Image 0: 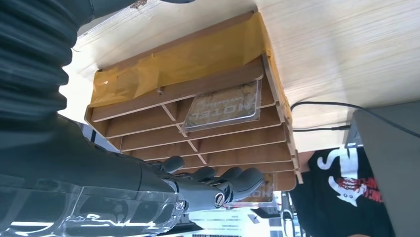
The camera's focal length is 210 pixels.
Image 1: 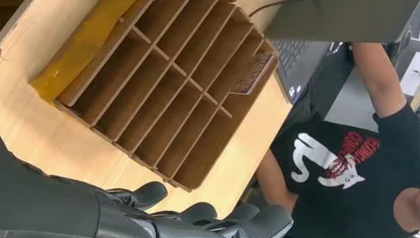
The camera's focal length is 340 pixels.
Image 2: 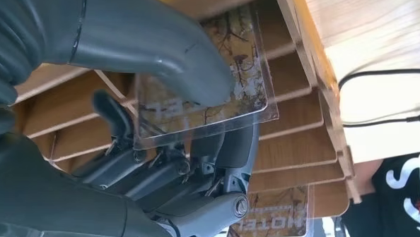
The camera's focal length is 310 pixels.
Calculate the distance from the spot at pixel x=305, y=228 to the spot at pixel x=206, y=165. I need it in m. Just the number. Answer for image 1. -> 0.831
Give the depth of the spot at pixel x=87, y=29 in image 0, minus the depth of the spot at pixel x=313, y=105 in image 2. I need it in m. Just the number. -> 0.051
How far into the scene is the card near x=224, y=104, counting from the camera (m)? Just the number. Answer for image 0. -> 0.159
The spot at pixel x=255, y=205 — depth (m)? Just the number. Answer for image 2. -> 0.211
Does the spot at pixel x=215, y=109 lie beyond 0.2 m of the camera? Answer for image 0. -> No.
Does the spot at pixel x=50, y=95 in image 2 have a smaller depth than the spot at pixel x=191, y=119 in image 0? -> No.
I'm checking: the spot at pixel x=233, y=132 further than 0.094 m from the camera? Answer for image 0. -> Yes.
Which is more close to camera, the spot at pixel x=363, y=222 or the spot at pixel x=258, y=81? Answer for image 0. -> spot at pixel x=258, y=81
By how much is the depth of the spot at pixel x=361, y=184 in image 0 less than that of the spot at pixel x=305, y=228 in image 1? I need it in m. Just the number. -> 0.251
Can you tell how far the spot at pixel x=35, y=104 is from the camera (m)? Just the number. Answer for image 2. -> 0.227
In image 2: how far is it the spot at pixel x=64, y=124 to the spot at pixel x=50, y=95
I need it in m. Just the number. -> 0.029
